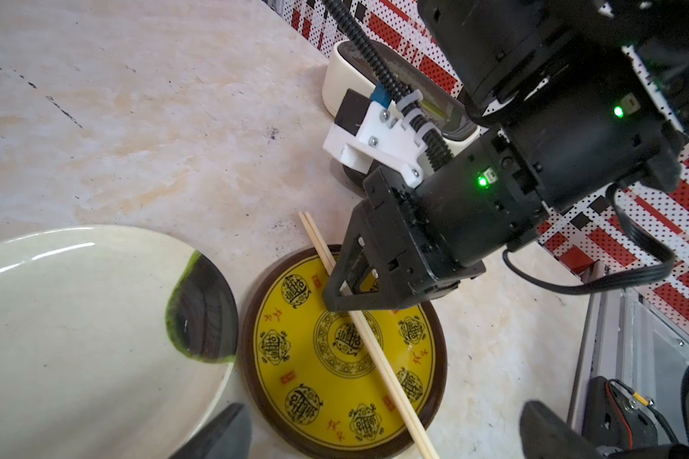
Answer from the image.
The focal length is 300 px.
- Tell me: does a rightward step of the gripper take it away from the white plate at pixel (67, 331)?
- yes
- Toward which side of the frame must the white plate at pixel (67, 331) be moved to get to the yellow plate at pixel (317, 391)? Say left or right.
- right
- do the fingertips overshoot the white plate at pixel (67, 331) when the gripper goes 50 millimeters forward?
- no
